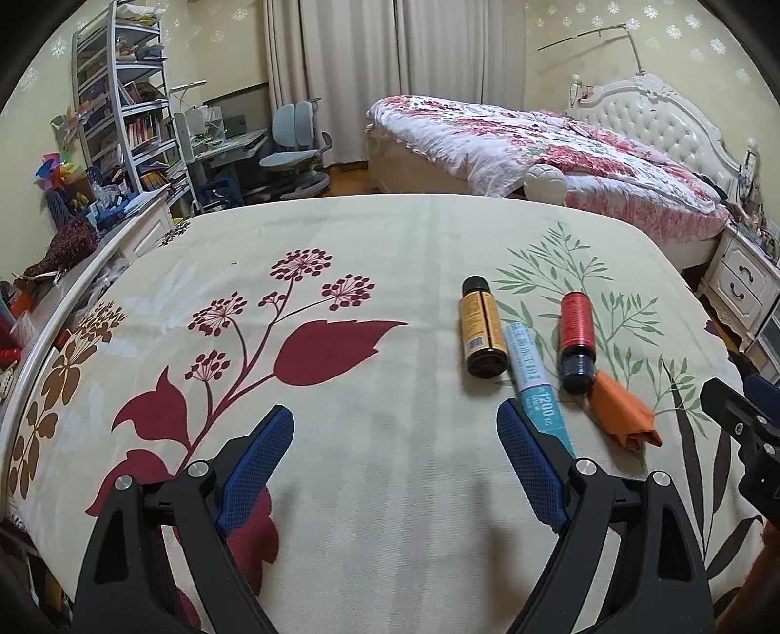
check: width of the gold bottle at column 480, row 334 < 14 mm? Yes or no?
no

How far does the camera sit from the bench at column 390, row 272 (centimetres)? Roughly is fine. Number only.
24

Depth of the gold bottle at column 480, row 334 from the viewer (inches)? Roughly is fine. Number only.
6

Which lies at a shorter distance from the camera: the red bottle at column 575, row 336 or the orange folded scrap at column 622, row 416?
orange folded scrap

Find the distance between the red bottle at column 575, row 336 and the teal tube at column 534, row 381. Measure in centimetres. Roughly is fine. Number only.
4

